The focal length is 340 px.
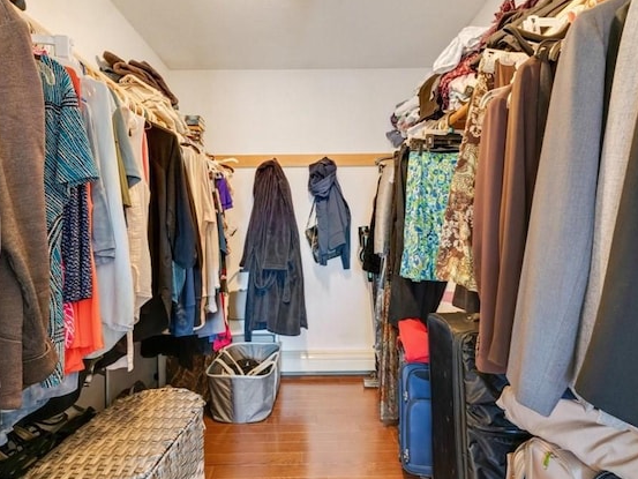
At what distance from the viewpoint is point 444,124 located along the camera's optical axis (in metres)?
1.56

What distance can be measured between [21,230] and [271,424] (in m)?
1.84

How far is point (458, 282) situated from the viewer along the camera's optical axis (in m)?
1.04

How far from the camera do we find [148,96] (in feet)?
4.99

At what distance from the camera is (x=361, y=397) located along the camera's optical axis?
2.34 meters

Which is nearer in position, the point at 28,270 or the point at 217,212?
the point at 28,270

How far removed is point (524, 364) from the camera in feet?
1.83

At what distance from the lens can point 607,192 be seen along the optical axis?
0.51 metres

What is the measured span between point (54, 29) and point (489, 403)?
2.20 meters

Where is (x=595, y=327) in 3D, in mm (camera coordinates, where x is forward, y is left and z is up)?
(426, -338, -107)

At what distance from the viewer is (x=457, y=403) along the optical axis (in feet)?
3.81

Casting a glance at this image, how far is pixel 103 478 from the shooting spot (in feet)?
2.99

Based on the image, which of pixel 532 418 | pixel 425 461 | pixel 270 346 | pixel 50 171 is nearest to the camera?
pixel 50 171

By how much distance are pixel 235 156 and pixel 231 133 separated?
0.18 metres

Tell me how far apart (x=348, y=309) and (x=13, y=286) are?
2326 millimetres

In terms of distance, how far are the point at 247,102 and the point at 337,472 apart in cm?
245

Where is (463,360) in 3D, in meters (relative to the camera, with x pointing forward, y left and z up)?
(1.13, -0.47, -0.40)

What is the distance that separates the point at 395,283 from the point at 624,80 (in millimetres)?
1379

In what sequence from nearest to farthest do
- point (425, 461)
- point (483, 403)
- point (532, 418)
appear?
point (532, 418), point (483, 403), point (425, 461)

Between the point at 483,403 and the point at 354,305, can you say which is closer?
the point at 483,403

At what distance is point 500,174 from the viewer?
0.79 metres

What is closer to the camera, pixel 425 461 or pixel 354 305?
pixel 425 461

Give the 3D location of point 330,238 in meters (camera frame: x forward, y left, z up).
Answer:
(2.49, -0.08, 0.01)
